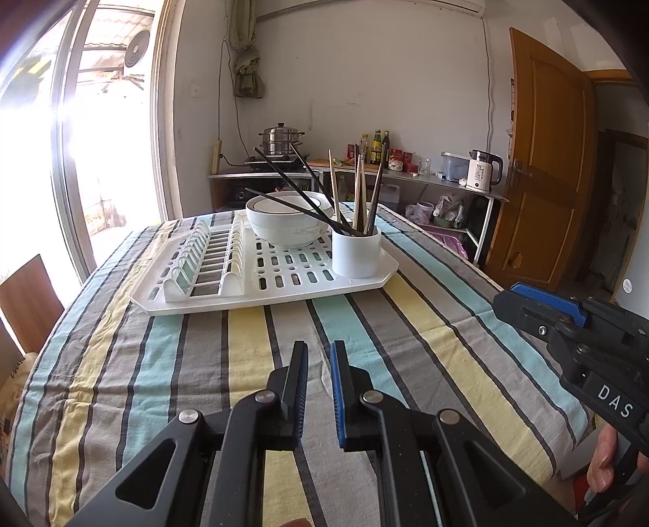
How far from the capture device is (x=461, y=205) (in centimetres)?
144.4

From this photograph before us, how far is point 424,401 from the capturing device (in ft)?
0.629

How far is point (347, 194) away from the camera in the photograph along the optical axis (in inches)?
63.96

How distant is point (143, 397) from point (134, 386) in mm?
20

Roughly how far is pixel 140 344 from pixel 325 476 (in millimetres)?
238

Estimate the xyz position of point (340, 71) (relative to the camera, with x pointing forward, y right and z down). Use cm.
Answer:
(128.0, 13.3, -150.4)

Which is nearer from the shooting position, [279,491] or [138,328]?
[279,491]

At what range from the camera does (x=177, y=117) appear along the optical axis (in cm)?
98.7

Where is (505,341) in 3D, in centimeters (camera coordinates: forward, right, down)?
(24.9, 23.5, 7.3)

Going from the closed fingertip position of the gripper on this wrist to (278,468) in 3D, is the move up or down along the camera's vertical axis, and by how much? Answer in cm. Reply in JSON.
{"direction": "down", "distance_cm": 9.7}

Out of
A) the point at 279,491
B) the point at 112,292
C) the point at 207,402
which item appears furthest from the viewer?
the point at 112,292

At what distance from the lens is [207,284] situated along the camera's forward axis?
12.70 inches

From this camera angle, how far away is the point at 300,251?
16.47 inches

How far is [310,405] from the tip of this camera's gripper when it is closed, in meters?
0.090

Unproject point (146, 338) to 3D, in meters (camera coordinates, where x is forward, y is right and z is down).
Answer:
(0.236, -0.206, 0.064)

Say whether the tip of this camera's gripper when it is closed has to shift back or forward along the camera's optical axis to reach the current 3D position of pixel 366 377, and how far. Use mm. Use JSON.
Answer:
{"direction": "back", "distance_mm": 36}

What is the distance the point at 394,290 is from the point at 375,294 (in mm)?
34

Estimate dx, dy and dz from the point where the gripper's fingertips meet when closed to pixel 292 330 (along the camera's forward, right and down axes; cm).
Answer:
(13.5, -3.2, 1.6)

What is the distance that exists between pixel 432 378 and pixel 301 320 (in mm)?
155

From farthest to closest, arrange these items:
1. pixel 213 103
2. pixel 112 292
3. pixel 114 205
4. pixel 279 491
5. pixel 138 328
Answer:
1. pixel 114 205
2. pixel 213 103
3. pixel 112 292
4. pixel 138 328
5. pixel 279 491

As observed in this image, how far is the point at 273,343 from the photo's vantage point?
0.249 m

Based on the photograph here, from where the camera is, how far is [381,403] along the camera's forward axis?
0.075 m

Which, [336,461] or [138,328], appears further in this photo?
[138,328]

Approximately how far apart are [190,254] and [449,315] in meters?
0.386

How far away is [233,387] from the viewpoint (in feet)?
0.654

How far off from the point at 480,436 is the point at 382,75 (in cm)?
193.5

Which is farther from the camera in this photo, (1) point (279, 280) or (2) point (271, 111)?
(2) point (271, 111)
